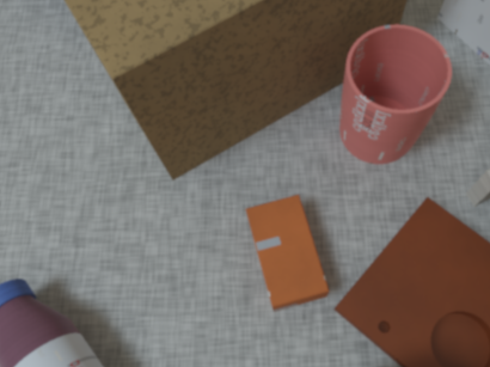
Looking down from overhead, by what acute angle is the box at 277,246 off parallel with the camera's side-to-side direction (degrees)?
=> 76°
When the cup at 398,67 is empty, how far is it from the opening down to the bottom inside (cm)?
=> 7.5 cm
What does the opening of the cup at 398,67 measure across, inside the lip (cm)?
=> 6.2 cm
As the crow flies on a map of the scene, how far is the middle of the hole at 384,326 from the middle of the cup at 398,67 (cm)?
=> 15.6 cm
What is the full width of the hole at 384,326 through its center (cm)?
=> 0.8 cm
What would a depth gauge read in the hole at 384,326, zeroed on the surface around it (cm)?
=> 0.6 cm
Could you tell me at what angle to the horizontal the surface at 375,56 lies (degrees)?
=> 89°
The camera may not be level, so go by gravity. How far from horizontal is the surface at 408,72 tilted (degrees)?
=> 88°
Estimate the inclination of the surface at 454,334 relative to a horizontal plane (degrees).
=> 0°
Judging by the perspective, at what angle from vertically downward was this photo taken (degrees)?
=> 24°
